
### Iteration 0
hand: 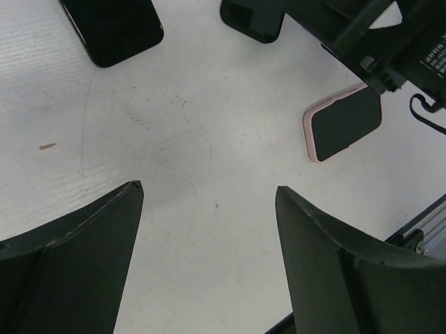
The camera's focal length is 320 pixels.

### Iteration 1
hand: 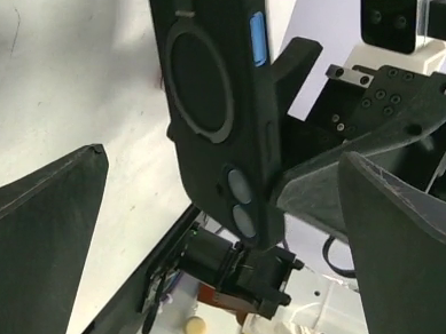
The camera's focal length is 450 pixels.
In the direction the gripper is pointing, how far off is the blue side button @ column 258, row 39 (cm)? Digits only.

3.9


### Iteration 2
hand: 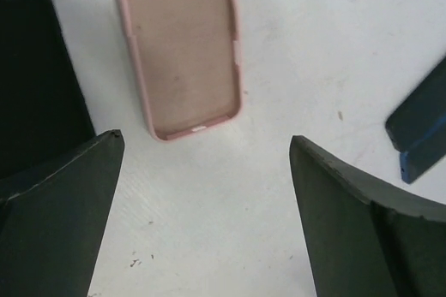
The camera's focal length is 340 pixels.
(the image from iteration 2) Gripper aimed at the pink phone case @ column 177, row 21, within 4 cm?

yes

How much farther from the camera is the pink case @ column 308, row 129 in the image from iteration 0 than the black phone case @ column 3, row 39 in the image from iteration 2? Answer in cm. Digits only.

22.6

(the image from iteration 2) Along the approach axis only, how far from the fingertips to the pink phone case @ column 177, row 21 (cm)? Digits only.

10.2

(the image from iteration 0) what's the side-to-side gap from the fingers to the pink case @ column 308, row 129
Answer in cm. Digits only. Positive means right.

11.8

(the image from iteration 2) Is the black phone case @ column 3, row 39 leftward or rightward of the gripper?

left

